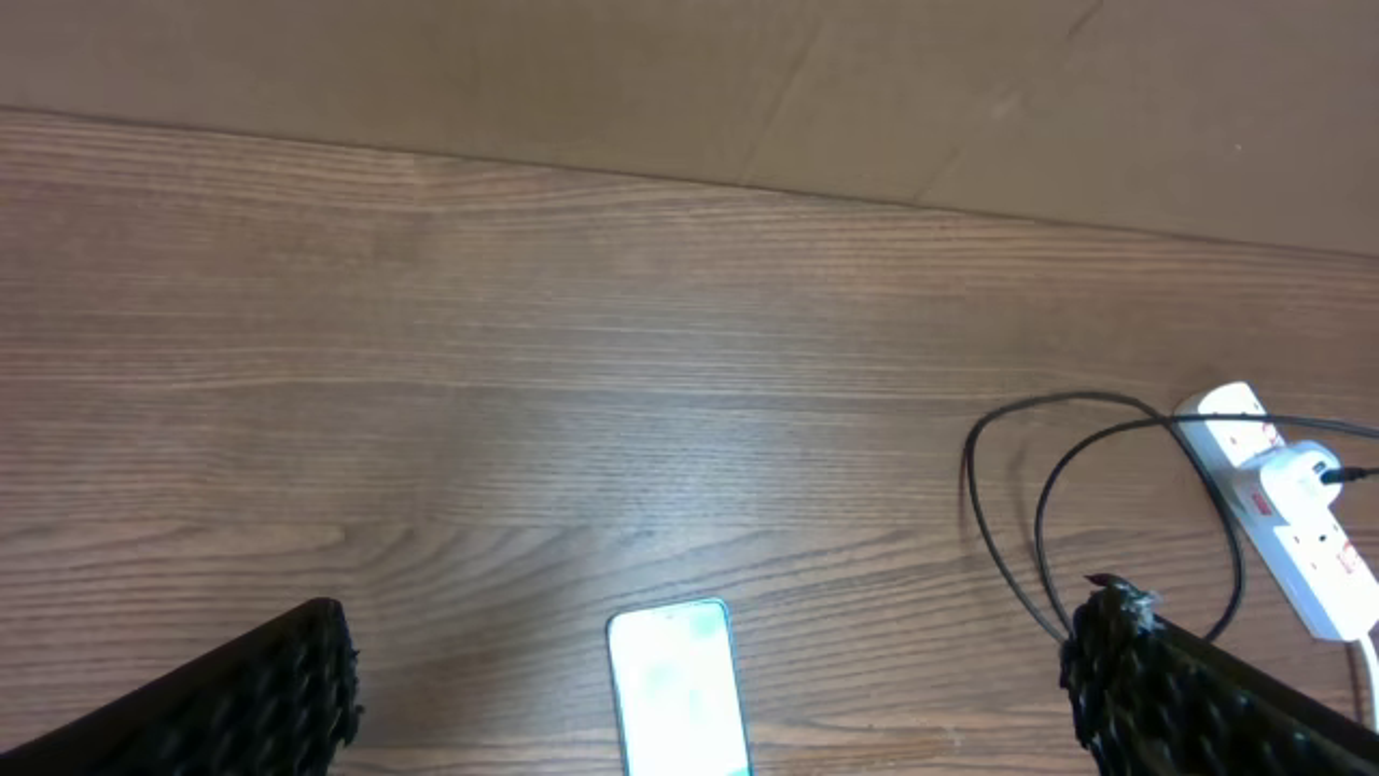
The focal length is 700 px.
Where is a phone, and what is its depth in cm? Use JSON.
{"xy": [681, 725], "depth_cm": 42.2}
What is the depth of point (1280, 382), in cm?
60.4
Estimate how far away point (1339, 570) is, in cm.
53.5
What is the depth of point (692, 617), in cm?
43.8
